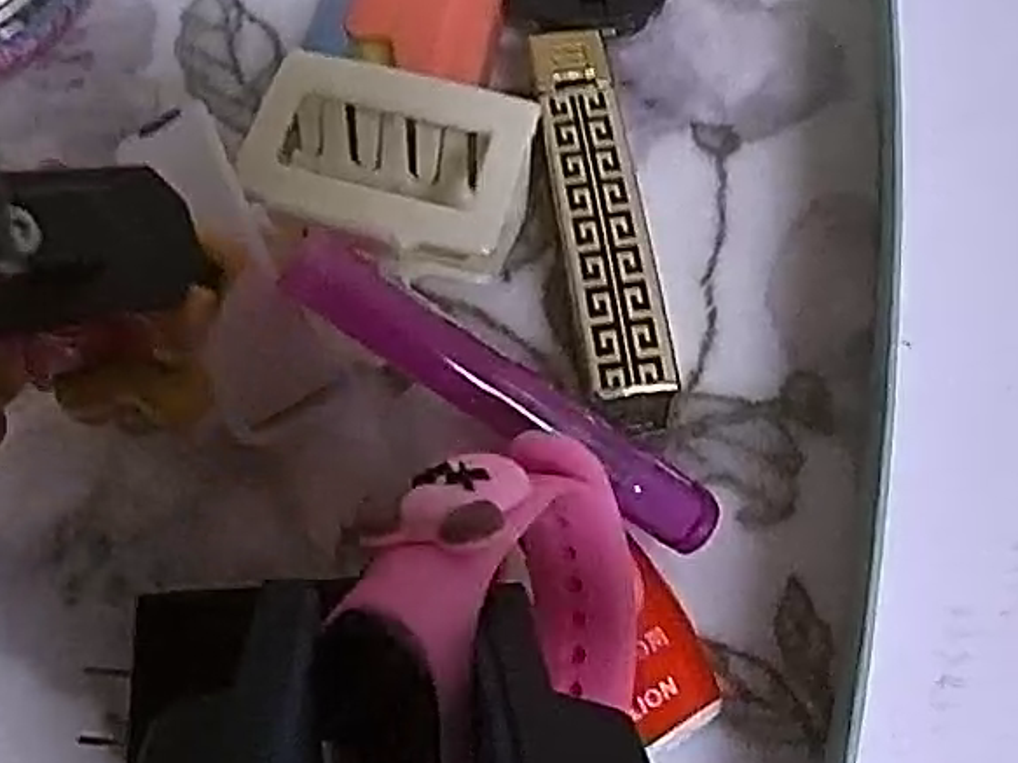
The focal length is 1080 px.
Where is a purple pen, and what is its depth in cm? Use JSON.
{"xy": [442, 355], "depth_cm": 16.4}
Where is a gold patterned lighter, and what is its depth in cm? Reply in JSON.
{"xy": [625, 355], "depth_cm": 17.7}
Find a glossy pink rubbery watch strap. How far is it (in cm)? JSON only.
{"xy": [538, 498], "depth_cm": 13.0}
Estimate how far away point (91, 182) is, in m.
0.129
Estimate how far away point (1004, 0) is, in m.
0.212
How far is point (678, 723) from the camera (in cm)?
15.0
